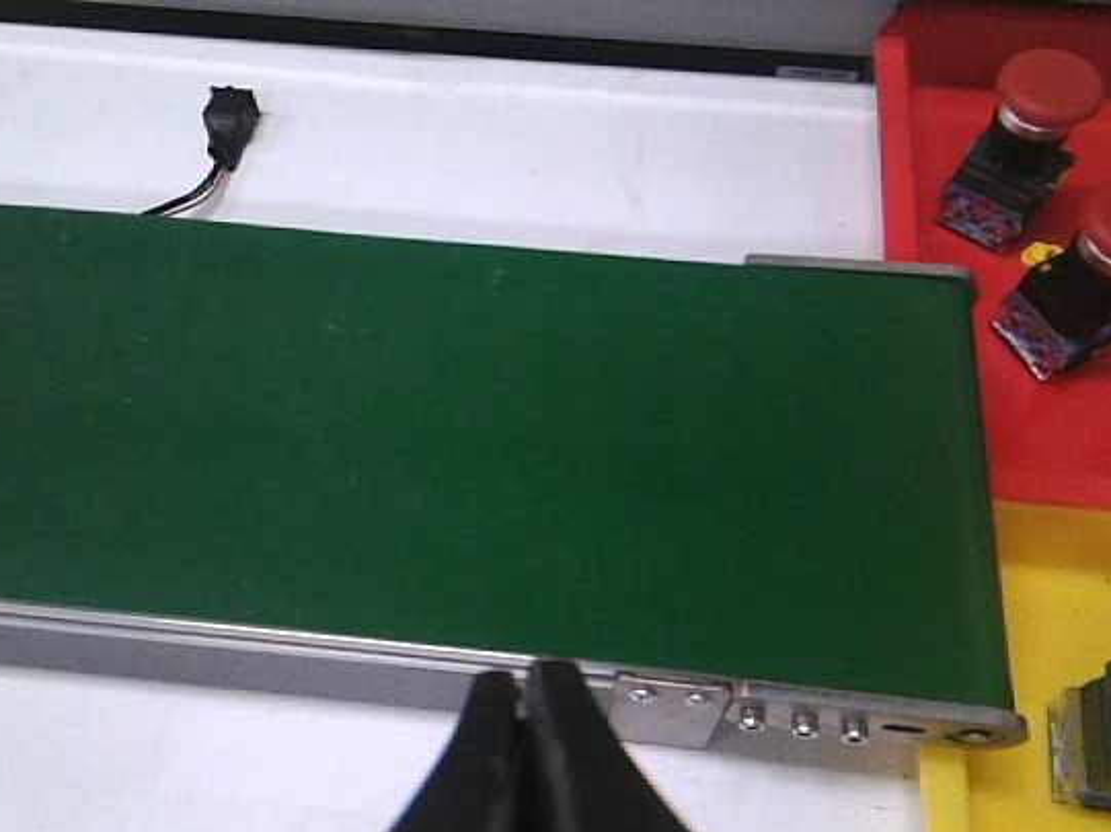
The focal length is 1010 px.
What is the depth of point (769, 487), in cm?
31.4
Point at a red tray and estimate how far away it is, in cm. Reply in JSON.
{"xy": [1093, 436], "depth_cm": 39.4}
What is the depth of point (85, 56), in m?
0.52
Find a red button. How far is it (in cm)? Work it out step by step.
Pixel: (1052, 91)
Endpoints: (999, 89), (1101, 89)
Size in the image = 1101 - 999 = 102 px
Real size ~ 3.6 cm
Depth = focal length * real size / size in the image = 1010 * 3.6 / 102 = 35.6 cm
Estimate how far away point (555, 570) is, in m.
0.30
